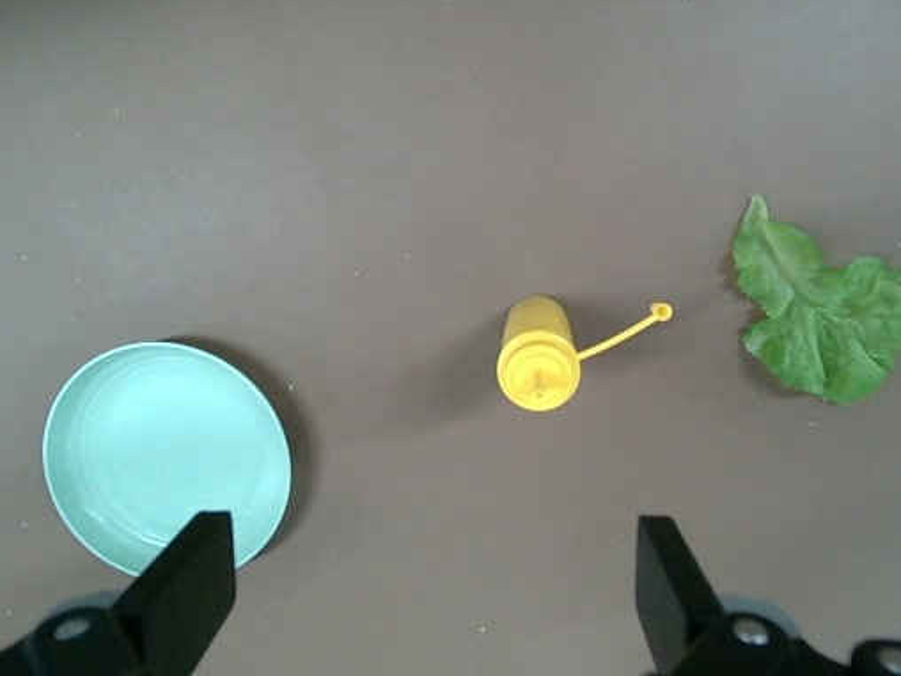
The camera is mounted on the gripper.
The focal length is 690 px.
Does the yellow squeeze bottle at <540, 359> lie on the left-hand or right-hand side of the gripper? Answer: I'm going with right.
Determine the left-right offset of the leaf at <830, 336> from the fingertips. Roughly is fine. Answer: 27 cm to the right, roughly.
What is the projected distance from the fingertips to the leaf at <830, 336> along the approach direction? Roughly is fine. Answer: That'd be 34 cm.
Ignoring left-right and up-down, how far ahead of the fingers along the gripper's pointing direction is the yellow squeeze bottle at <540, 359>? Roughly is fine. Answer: Something like 22 cm.
